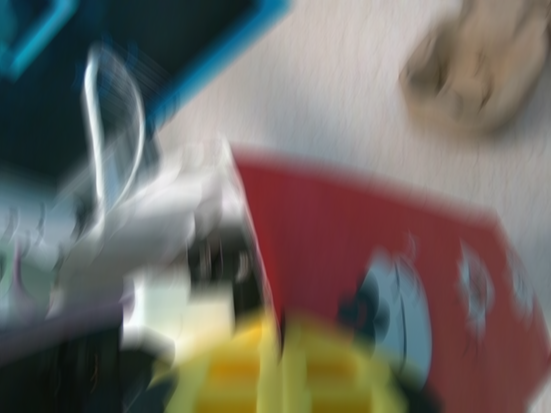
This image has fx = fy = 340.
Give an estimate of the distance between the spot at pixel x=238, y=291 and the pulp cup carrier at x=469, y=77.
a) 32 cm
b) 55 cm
a)
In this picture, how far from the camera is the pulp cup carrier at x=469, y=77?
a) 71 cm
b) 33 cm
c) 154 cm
b)
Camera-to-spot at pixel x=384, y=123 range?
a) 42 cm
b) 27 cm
a)
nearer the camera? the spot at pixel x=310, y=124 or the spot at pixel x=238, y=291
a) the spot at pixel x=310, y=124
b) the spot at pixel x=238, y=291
b)
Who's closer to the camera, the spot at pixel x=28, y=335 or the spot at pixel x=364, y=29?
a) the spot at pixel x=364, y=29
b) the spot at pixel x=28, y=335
b)
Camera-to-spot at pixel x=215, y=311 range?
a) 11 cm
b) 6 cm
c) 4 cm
a)
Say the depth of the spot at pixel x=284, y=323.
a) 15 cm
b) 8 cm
b)
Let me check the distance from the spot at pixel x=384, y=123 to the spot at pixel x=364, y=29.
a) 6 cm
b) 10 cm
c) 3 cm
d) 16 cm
d)
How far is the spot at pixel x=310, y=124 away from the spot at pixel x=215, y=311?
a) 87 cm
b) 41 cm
b)
